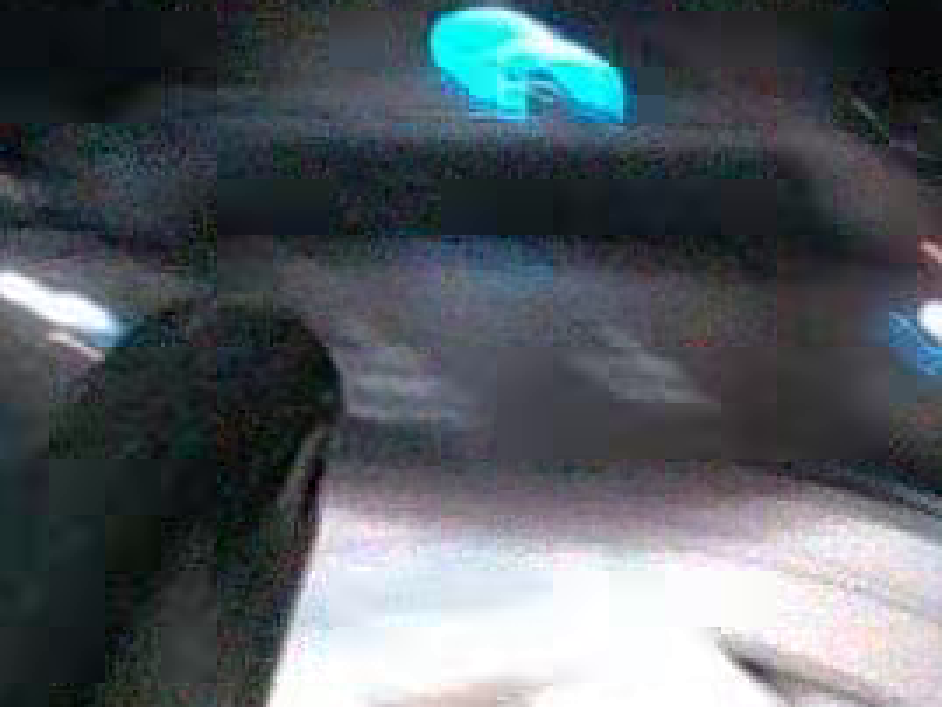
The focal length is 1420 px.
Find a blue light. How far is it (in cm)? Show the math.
Location: (506, 61)
Endpoints: (431, 58), (609, 64)
Apparent size = √((609 − 431)² + (64 − 58)²) = 178 px
True size ≈ 5.7 cm
Distance = focal length × true size ÷ apparent size = 1420 × 5.7 ÷ 178 = 45.5 cm
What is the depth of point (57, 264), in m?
0.471
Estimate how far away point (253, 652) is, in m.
0.083
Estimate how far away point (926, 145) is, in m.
0.452
